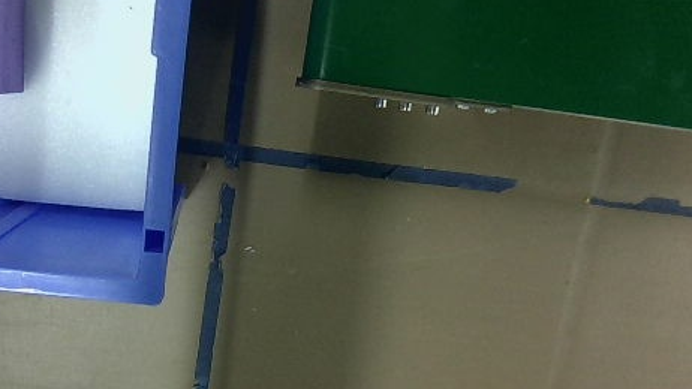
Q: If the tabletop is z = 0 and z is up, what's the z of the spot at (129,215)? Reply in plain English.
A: It's 1.1 inches up.
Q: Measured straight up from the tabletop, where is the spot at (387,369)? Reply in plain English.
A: Its height is 0.0 inches.
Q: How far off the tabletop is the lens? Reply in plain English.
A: The camera is at 17.1 inches.
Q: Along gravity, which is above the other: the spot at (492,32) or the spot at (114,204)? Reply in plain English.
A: The spot at (492,32) is higher.
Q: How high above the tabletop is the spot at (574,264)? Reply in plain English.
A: Its height is 0.0 inches.
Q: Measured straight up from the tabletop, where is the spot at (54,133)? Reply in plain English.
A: Its height is 1.3 inches.
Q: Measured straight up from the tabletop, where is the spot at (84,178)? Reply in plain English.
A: Its height is 1.4 inches.
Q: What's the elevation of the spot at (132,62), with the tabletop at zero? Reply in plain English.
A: It's 1.3 inches up.
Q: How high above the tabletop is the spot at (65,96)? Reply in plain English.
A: It's 1.3 inches up.
